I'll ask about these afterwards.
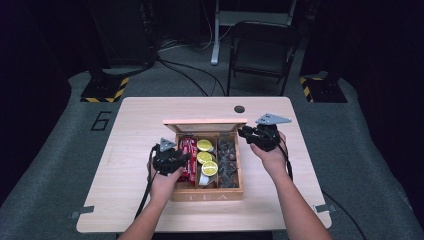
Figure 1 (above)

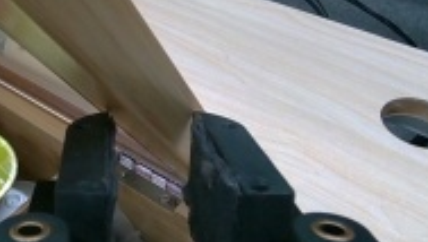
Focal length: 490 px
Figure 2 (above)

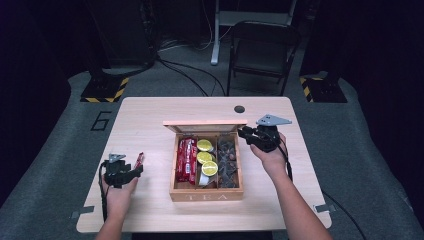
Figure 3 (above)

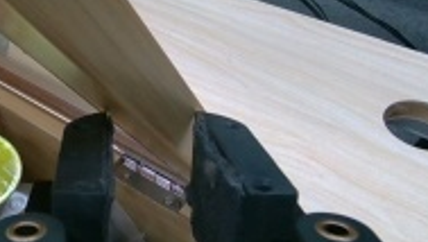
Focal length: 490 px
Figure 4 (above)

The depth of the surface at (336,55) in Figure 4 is 42.8 centimeters.
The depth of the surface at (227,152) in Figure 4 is 8.9 centimeters.
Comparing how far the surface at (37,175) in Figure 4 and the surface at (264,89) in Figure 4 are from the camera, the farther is the surface at (264,89) in Figure 4.
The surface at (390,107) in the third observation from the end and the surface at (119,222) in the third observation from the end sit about 25.1 centimeters from each other.
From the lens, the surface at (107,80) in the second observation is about 8.5 centimeters away.
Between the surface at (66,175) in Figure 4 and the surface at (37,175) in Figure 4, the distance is 19.9 centimeters.
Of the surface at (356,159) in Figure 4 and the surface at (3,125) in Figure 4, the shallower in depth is the surface at (3,125) in Figure 4.
